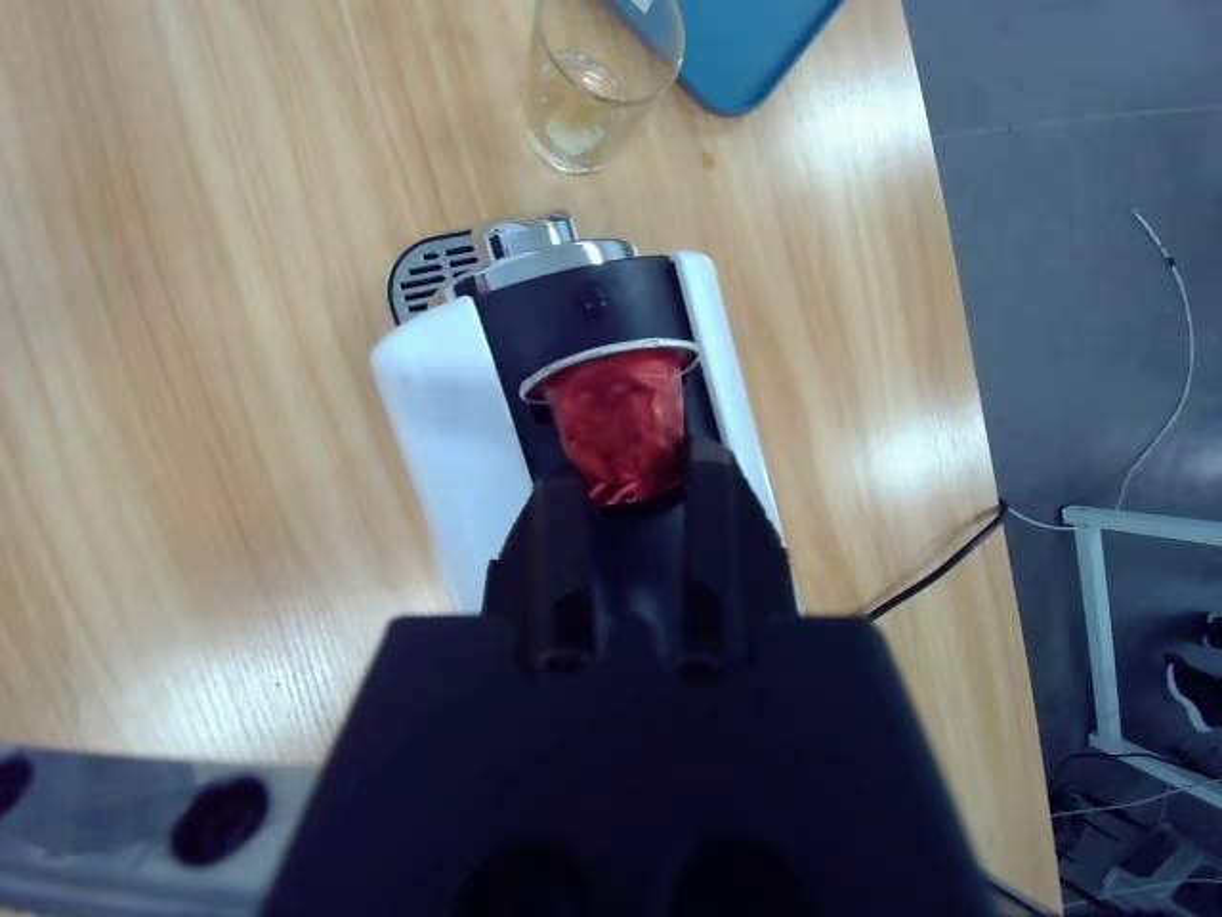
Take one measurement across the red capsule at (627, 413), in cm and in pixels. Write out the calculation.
Actual span ≈ 2.9 cm
Endpoints: (614, 356), (647, 499)
Apparent span = √((647 − 614)² + (499 − 356)²) = 147 px
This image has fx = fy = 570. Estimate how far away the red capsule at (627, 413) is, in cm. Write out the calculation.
Distance from the camera = focal length × actual span / apparent span = 570 × 2.9 / 147 = 11.2 cm
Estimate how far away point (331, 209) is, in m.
0.30
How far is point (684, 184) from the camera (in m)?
0.35
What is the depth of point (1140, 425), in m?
1.60
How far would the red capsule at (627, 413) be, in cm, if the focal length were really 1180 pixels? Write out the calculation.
Distance from the camera = focal length × actual span / apparent span = 1180 × 2.9 / 147 = 23.3 cm
